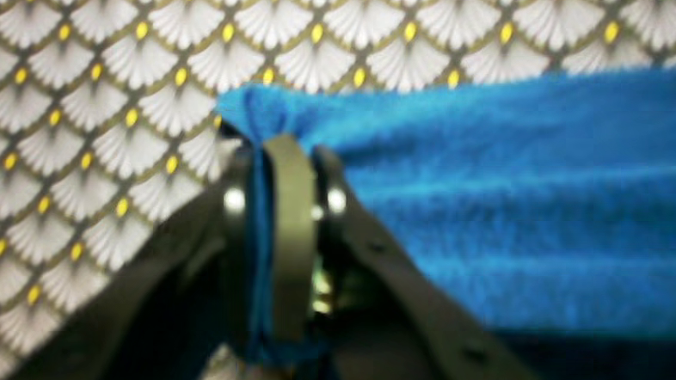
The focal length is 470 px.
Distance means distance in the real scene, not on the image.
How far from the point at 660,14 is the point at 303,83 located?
0.149m

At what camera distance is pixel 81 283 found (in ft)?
0.631

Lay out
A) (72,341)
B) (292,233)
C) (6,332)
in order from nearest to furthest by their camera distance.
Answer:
(72,341) → (292,233) → (6,332)

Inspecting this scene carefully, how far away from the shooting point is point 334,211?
9.7 centimetres

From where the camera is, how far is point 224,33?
0.208m

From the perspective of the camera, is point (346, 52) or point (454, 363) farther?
point (346, 52)

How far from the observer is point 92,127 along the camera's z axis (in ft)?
0.659

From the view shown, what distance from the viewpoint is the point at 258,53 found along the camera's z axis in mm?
207

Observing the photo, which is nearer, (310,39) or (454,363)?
(454,363)

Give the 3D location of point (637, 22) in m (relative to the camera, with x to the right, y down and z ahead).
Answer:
(0.121, -0.069, 0.212)

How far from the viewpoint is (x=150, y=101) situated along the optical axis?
20.3 cm

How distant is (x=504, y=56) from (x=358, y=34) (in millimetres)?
62

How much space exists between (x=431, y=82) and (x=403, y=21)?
0.096 ft

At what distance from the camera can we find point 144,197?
0.198 m

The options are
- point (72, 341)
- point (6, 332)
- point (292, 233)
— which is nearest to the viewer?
point (72, 341)

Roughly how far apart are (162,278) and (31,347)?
16.7cm

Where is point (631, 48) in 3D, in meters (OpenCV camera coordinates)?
(0.118, -0.058, 0.211)

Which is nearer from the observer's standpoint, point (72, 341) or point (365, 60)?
point (72, 341)

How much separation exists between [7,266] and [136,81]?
104mm

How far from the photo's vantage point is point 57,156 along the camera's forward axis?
0.199 meters

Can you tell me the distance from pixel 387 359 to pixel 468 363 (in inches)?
0.68

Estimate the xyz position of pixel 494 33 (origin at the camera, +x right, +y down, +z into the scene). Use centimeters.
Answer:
(6.5, -6.6, 21.1)

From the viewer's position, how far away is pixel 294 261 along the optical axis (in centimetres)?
9.4
